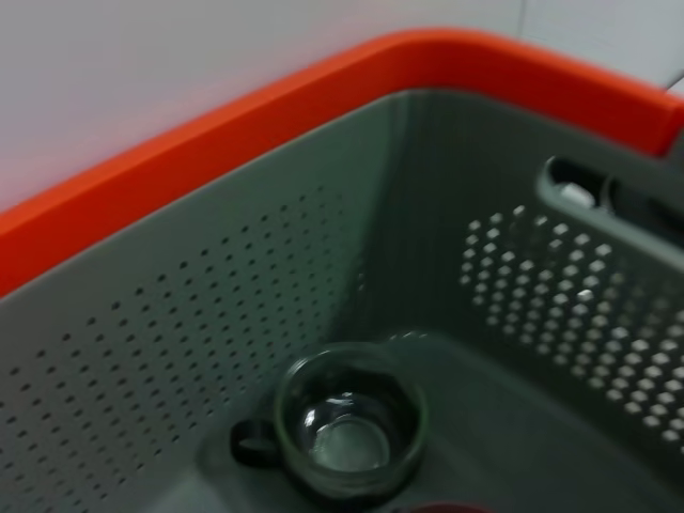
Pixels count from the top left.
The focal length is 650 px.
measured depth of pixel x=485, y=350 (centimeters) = 37.1
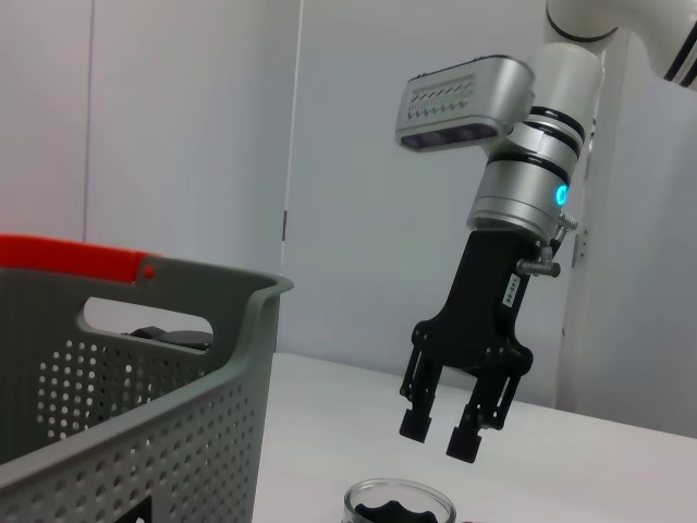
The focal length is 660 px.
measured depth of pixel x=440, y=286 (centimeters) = 90.0
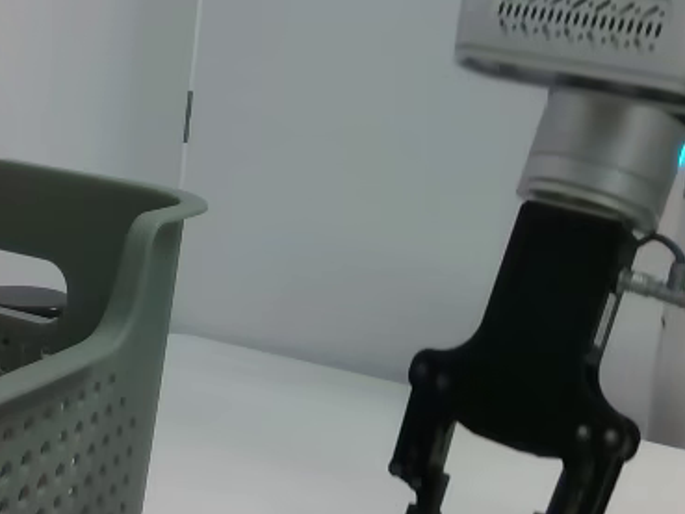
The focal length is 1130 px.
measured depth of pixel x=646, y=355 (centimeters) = 89.6
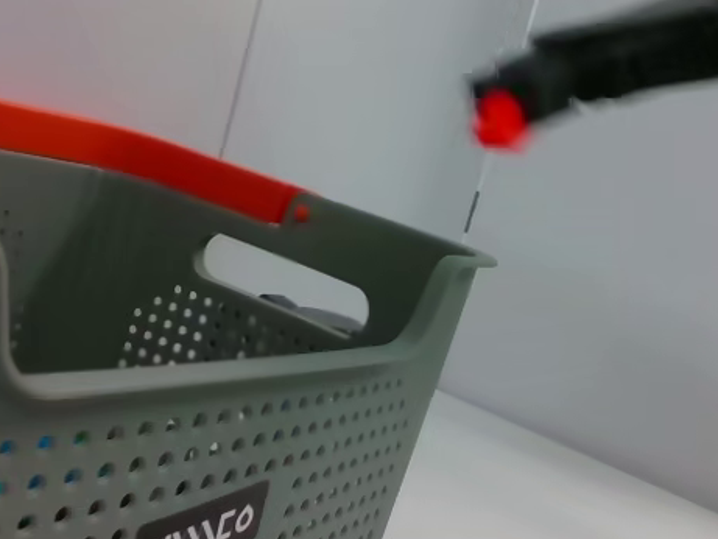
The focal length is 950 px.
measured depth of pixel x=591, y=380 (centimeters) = 90.8
